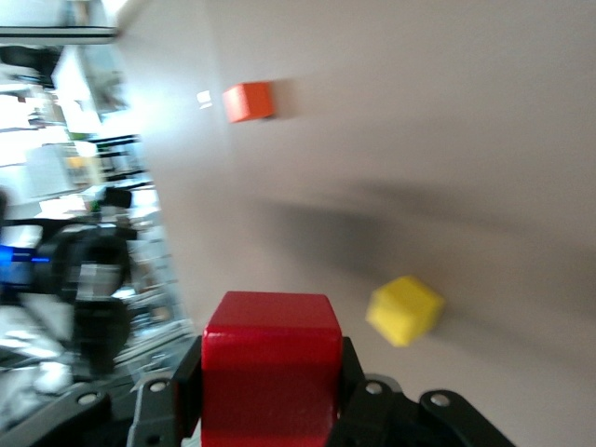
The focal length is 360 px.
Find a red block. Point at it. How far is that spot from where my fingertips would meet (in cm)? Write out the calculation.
Where the fingertips would meet: at (276, 356), depth ≈ 16.4 cm
Red block: at (272, 345), depth ≈ 12.8 cm
Ahead = object depth - fingertip depth = 12.8 - 16.4 = -3.6 cm
Right of the fingertips ≈ 0.1 cm
Down from the fingertips ≈ -1.7 cm
Total distance = √(ahead² + right² + down²) = √((-3.6)² + 0.1² + (-1.7)²) = 4.0 cm
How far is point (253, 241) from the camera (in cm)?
71.9
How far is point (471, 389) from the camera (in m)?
0.384
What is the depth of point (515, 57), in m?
0.262
